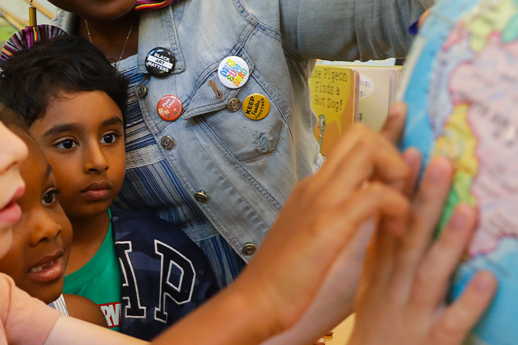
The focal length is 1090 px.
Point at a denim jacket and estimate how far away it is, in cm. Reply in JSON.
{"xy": [278, 54], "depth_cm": 134.8}
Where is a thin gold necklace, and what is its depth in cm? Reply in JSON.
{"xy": [125, 41], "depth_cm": 141.3}
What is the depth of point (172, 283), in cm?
135.1
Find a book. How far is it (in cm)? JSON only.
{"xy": [333, 102], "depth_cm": 192.0}
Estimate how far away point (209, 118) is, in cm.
136.1
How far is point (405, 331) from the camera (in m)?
0.812
